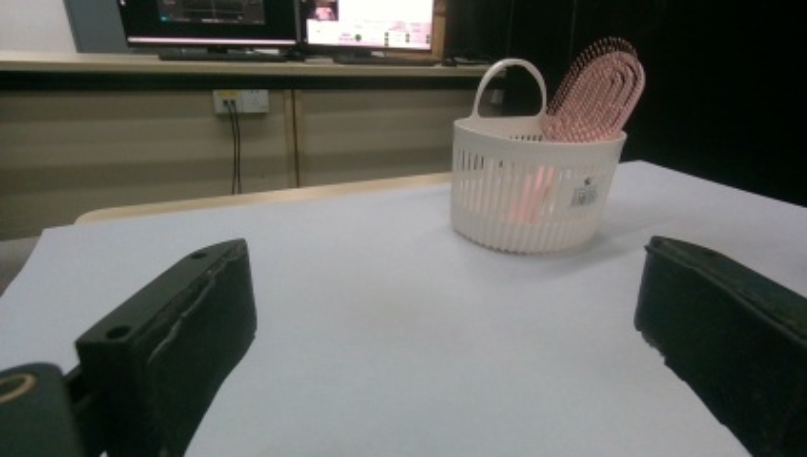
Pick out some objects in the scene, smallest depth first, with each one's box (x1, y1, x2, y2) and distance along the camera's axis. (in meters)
1. white plastic basket: [451, 59, 626, 253], 0.337 m
2. electrical wall socket: [213, 89, 268, 114], 1.343 m

